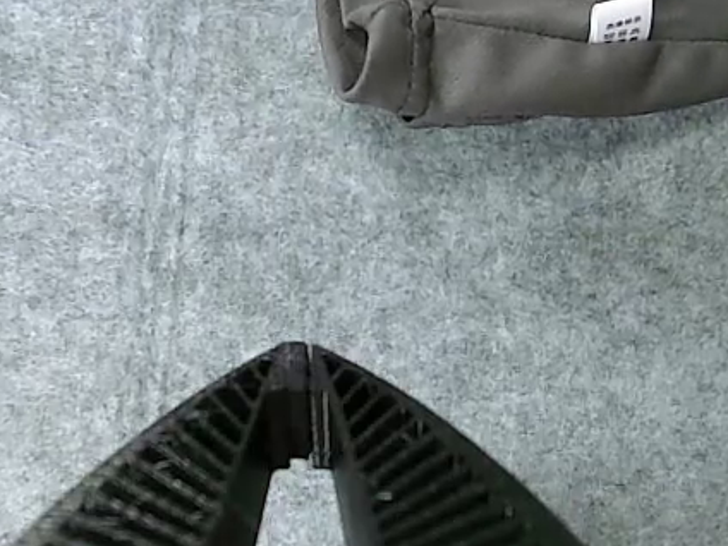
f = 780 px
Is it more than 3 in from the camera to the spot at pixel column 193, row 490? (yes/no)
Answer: Yes.
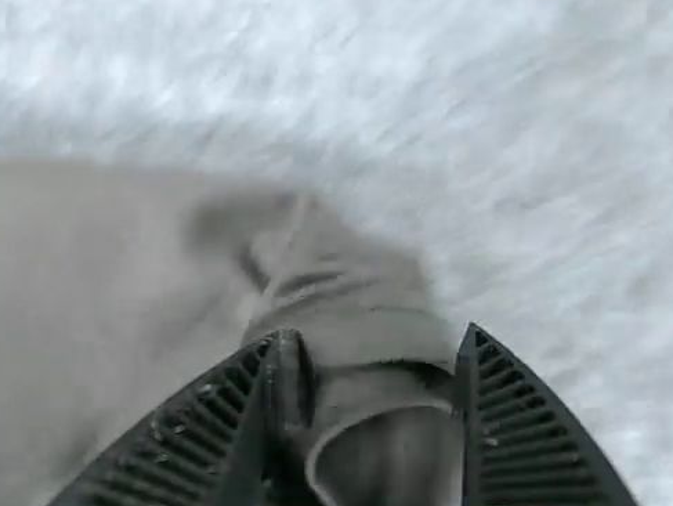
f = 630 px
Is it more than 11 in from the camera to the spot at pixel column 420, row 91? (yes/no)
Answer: No.
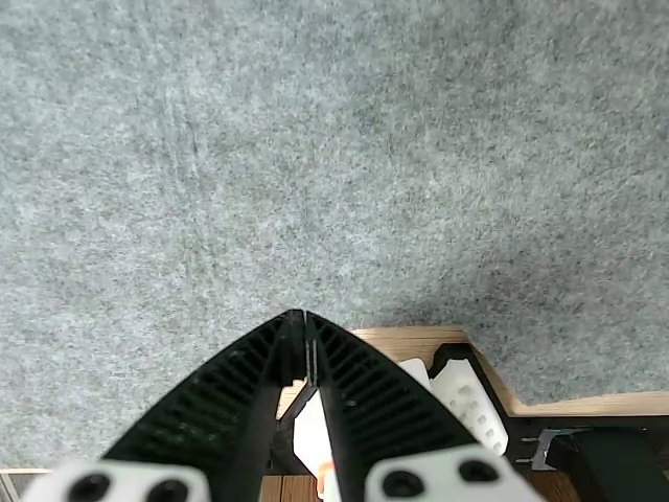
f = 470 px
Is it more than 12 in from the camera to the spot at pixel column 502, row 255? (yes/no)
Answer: No.
